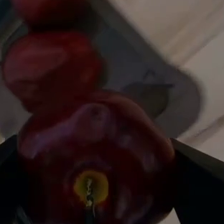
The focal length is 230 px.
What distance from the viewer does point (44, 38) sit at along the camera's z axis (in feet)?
0.606

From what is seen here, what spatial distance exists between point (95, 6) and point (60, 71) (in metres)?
0.098

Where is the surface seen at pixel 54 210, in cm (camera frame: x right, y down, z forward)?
(-1.9, 3.2, 7.4)

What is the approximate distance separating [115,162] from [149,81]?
174 millimetres

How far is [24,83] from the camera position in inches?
7.16

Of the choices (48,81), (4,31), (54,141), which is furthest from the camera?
(4,31)

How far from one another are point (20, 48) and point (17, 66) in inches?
0.61

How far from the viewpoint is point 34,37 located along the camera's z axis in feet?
0.608

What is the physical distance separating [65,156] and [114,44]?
7.39 inches

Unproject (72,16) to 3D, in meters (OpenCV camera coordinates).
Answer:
(-0.035, -0.083, 0.197)

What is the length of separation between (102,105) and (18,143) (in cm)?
3.4

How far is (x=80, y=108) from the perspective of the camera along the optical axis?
0.249 feet

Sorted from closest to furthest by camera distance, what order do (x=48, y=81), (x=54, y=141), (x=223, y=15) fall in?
(x=54, y=141) → (x=48, y=81) → (x=223, y=15)

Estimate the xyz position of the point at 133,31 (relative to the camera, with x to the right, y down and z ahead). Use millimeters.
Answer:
(20, -81, 237)

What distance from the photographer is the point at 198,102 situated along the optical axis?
23.5 centimetres

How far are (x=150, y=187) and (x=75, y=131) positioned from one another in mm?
30

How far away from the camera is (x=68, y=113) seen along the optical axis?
76 mm

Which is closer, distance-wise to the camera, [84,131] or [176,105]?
[84,131]

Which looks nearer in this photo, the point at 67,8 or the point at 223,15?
the point at 67,8

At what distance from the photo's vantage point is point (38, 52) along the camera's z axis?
7.10 inches

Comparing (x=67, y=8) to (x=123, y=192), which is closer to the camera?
(x=123, y=192)

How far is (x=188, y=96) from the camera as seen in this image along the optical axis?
23.6cm

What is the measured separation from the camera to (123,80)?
0.241 metres
